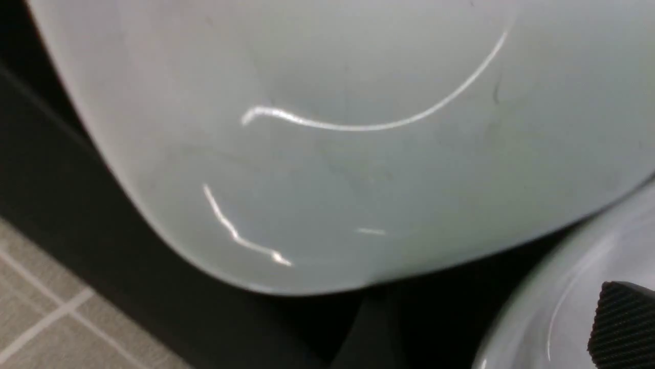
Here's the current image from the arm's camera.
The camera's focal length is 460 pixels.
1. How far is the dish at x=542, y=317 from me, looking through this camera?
12.9 cm
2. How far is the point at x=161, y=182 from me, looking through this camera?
9.8 cm
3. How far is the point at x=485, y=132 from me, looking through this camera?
11.2 cm
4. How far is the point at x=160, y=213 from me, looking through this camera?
9.7 cm
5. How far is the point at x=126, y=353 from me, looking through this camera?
13.6 cm
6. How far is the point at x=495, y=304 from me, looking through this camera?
13.5 cm
